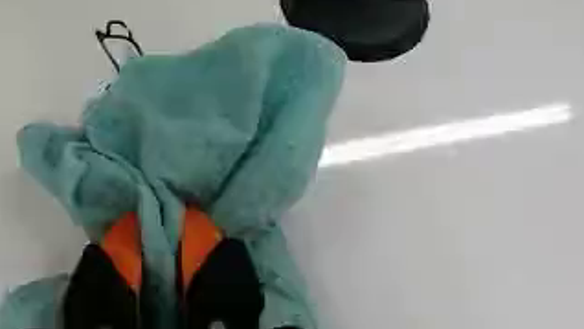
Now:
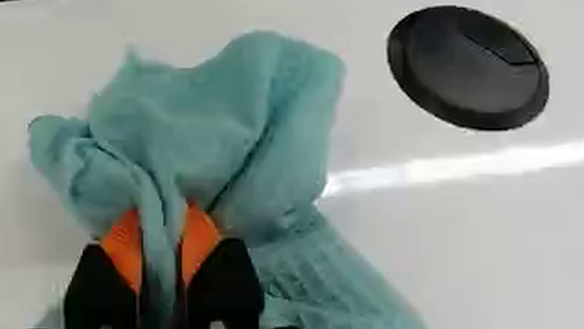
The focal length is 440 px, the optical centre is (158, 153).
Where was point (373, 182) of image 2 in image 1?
hidden
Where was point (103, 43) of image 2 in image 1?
out of view
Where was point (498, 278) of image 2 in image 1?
[374, 187]
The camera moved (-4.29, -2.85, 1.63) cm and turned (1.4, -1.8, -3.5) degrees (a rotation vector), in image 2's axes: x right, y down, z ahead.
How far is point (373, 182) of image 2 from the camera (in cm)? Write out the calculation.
Match in image 1: hidden, so can't triangulate
Depth ≈ 22.4 cm
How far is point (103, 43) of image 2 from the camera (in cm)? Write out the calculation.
Match in image 1: out of view, so can't triangulate
Depth ≈ 26.5 cm
